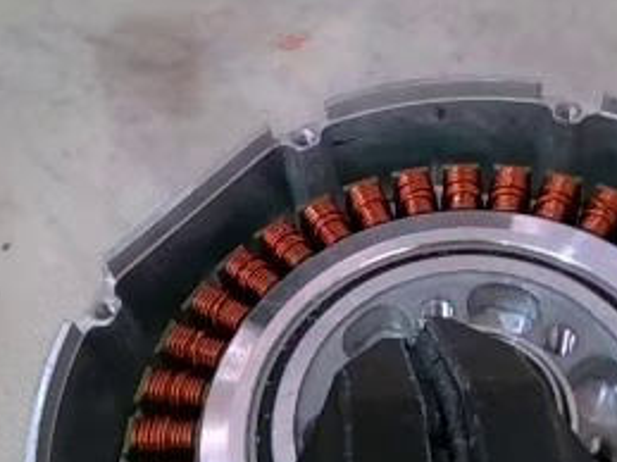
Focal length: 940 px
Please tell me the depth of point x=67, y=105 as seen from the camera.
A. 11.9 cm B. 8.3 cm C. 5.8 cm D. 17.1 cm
D
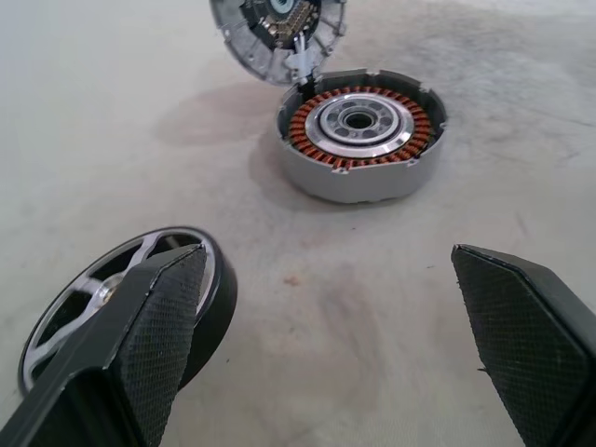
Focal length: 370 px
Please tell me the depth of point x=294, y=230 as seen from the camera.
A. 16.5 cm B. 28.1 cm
A
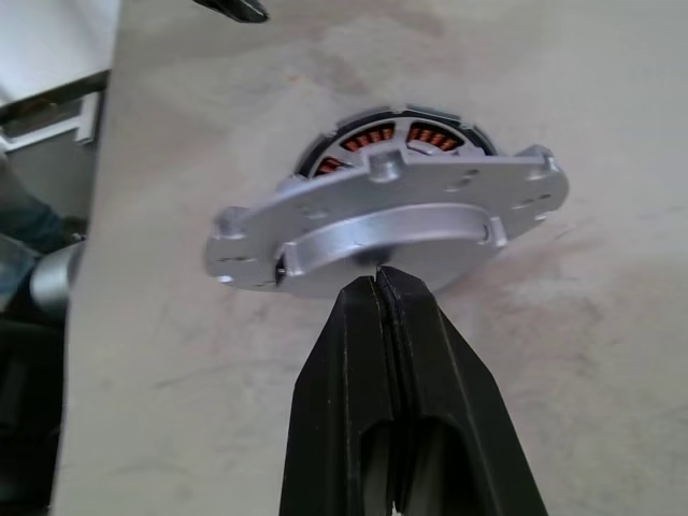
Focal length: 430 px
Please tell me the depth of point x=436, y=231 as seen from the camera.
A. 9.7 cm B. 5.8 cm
A
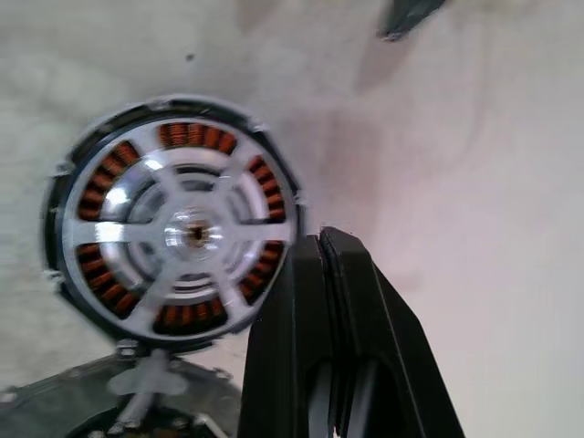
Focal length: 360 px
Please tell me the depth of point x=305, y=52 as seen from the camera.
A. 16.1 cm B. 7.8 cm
A
